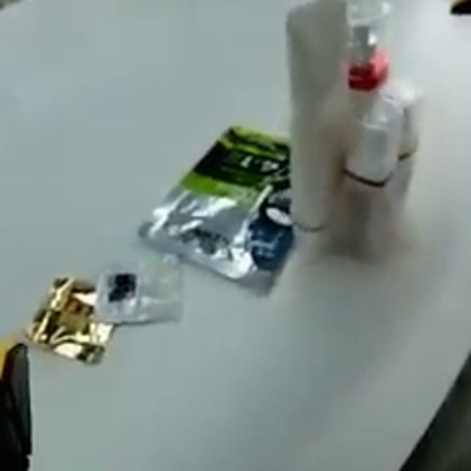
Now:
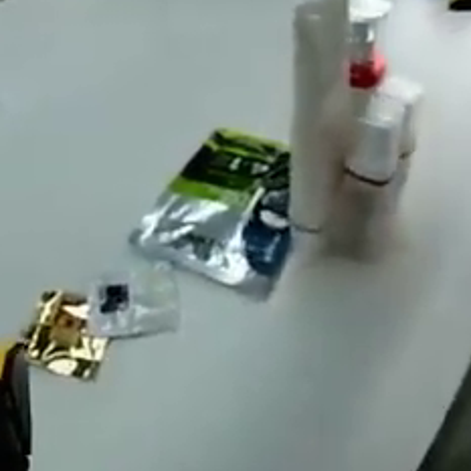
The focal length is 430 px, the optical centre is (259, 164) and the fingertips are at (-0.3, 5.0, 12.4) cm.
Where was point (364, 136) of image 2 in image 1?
[362, 138]
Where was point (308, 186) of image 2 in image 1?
[308, 186]
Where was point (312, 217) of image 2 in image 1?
[313, 216]
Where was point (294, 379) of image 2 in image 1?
[289, 372]
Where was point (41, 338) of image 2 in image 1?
[50, 323]
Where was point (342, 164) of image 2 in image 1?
[342, 165]
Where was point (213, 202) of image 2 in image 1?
[222, 198]
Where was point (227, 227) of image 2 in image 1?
[233, 223]
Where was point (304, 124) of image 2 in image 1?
[302, 125]
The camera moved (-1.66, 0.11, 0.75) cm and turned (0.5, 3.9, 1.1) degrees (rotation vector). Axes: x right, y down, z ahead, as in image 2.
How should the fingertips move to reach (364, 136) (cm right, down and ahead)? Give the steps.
Match in image 1: (362, 138)
Lens distortion: small
With the camera's turn undone = (362, 138) rotated by (-0.5, -3.9, -1.1) degrees = (331, 140)
Shift in x = 331 - 364 = -33 px
Pixels from centre = 331 - 259 = 72 px
Depth = (focal length × move right - pixels from centre × move ahead) / shift = (430 × (-1.66) - 72 × 0.75) / (-33) = (-713.8 - 54) / (-33) = -767.8 / (-33) = 23.3 cm
Right of the camera ≈ 5.9 cm
Down from the camera ≈ -1.6 cm
From the fingertips = (right, down, depth) - fingertips = (5.9, -1.6, 23.3) - (-0.3, 5.0, 12.4) = (6.2, -6.6, 10.9) cm
Between the fingers? no
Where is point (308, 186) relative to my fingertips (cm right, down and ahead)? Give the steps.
Match in image 1: (308, 186)
Lens distortion: small
With the camera's turn undone = (308, 186) rotated by (-0.5, -3.9, -1.1) degrees = (279, 189)
Shift in x = 279 - 308 = -29 px
Pixels from centre = 279 - 259 = 20 px
Depth = (focal length × move right - pixels from centre × move ahead) / shift = (430 × (-1.66) - 20 × 0.75) / (-29) = (-713.8 - 15) / (-29) = -728.8 / (-29) = 25.1 cm
Right of the camera = (x - centre x) × depth / focal length = (308 - 259) × 25.1 / 430 = 2.9 cm
Down from the camera = (y - centre y) × depth / focal length = (186 - 164) × 25.1 / 430 = 1.3 cm
From the fingertips = (right, down, depth) - fingertips = (2.9, 1.3, 25.1) - (-0.3, 5.0, 12.4) = (3.2, -3.7, 12.7) cm
Between the fingers? no
